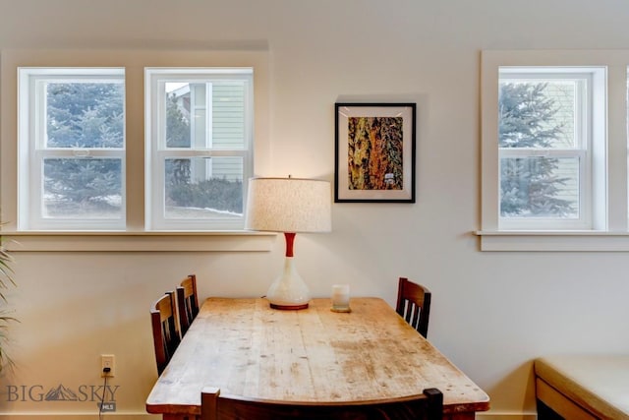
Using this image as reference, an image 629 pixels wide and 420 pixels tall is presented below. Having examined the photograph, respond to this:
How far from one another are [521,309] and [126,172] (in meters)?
2.18

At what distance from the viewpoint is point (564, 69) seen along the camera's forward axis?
2.27 meters

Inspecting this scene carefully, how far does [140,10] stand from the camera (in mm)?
2195

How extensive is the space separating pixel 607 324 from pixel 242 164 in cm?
211

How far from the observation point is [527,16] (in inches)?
87.9

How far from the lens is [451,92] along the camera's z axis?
2.23 meters

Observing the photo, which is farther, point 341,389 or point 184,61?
point 184,61

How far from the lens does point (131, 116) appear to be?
218 centimetres

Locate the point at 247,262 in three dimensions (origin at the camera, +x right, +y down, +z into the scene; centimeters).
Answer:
(-35, 27, 221)

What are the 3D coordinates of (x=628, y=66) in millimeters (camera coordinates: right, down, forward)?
(1646, -752, 2230)

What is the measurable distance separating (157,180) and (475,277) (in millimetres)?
1770

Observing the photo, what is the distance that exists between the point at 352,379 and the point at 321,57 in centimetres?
163

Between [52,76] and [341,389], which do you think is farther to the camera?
[52,76]

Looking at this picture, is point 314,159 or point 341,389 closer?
point 341,389

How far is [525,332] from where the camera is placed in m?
2.24

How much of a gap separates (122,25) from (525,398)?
2856mm

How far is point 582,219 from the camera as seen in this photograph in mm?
2318

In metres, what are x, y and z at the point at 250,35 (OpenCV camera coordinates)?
(-0.33, -0.90, 2.20)

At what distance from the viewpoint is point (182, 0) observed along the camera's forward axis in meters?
2.20

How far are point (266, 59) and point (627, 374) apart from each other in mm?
2243

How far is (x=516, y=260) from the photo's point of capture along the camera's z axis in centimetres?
223
